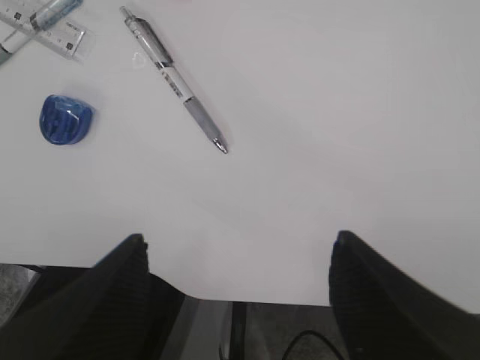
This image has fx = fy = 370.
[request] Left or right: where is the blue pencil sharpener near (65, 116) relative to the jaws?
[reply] Left.
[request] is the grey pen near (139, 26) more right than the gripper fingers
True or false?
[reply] False.
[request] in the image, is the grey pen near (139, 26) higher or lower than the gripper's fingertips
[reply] Higher.
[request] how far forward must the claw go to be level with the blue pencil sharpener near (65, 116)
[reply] 20 cm.
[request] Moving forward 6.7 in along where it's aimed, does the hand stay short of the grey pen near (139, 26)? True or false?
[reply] True.
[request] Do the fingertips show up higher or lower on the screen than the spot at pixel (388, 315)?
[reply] Higher.
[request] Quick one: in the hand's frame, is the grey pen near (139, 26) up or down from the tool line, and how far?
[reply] Up by 5 cm.
